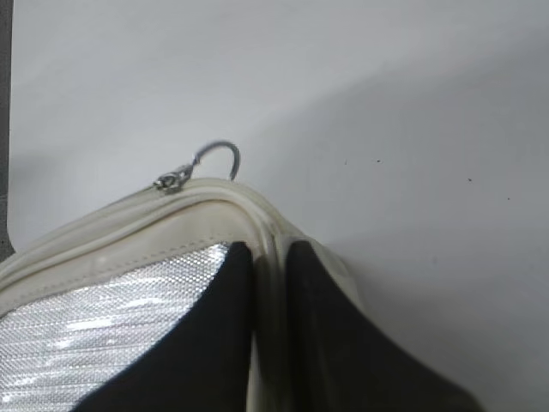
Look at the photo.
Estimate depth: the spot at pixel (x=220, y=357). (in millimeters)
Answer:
Its depth is about 68 millimeters.
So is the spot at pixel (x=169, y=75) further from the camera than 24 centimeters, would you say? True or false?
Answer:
True.
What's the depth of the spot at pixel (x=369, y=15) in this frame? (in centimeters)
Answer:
Somewhere near 31.4 centimeters.
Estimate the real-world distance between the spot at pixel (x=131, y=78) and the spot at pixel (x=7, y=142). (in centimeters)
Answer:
~15.1 centimeters
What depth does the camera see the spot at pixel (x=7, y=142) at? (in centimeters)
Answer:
42.1 centimeters or so.
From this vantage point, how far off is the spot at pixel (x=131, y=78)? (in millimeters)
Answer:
It's about 382 millimeters away.
